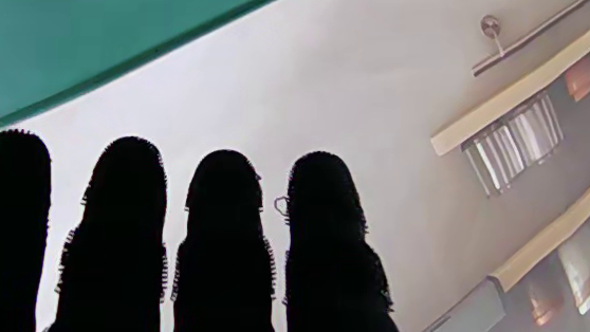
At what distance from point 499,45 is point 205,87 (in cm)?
42.4

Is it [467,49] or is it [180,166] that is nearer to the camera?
[180,166]

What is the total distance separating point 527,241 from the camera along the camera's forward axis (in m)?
0.86

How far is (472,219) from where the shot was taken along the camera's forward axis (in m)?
0.80

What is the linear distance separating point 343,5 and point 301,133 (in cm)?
16.5

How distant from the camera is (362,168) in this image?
2.356 feet

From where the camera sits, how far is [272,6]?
2.151 feet

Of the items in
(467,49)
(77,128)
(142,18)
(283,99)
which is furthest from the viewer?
(467,49)

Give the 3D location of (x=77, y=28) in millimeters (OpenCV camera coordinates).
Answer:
(-80, -51, 200)

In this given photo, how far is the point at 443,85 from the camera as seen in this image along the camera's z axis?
2.522 feet

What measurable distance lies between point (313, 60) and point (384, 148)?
0.14 meters

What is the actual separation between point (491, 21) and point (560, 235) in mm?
325

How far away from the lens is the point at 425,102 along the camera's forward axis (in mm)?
757

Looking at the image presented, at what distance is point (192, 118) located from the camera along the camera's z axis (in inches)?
24.36

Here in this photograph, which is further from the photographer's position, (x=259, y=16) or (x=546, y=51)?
(x=546, y=51)

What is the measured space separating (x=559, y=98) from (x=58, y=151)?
69.3 centimetres

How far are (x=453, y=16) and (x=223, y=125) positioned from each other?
1.147ft

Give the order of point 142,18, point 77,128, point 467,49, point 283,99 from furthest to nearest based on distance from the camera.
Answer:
point 467,49, point 283,99, point 77,128, point 142,18

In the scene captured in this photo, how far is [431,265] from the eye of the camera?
2.549 ft

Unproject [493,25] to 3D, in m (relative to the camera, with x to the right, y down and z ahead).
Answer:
(0.264, -0.192, 0.805)

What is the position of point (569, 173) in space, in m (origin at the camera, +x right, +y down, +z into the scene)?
(0.389, 0.007, 0.892)

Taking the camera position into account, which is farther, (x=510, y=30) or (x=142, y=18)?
(x=510, y=30)

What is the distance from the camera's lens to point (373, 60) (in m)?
0.72
